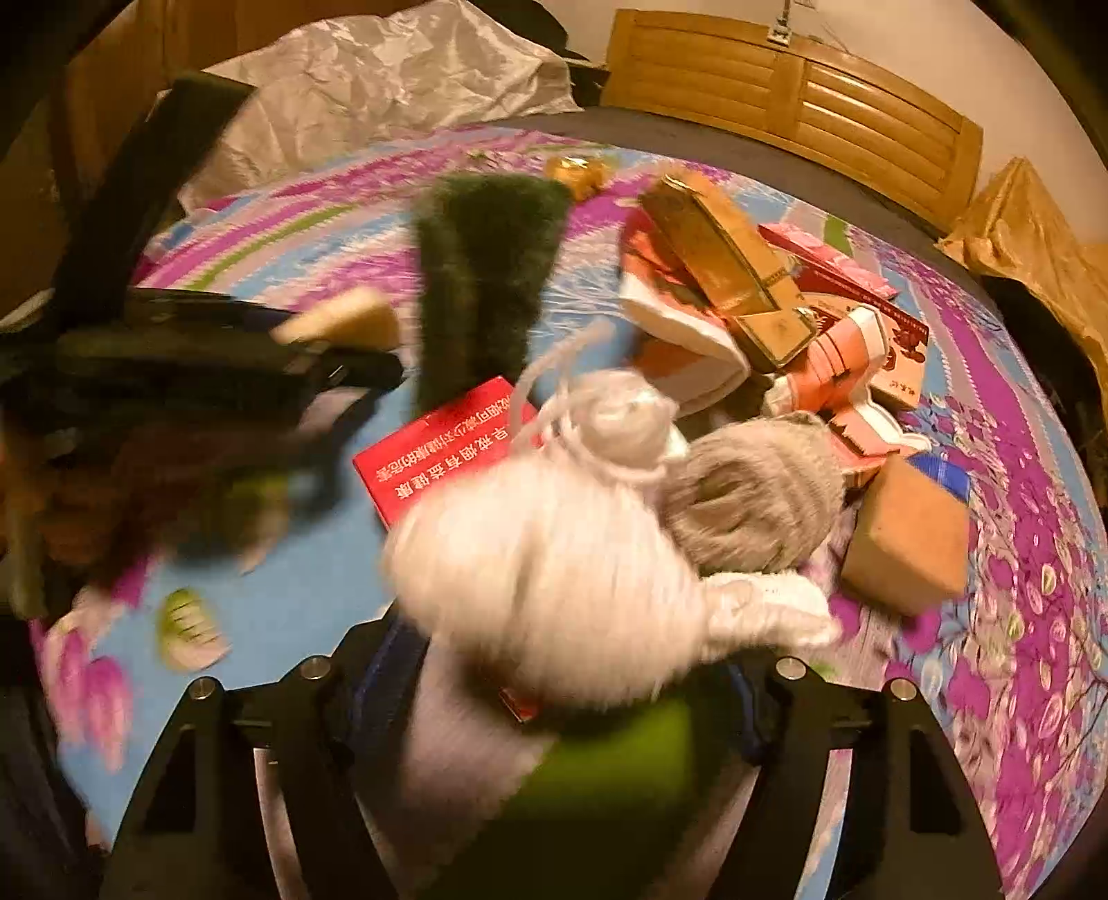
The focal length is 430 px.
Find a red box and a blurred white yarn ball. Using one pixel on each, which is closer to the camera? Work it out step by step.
Red box: pixel (443, 451), depth ≈ 11.8 cm
Blurred white yarn ball: pixel (554, 574), depth ≈ 7.5 cm
Compare the depths: 7.5 < 11.8
Closer to the camera: blurred white yarn ball
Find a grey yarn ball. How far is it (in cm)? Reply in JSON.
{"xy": [754, 491], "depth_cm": 9.6}
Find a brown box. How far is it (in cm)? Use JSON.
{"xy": [908, 533], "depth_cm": 9.9}
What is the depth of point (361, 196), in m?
0.385
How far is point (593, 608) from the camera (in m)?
0.075
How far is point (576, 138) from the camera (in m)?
0.692
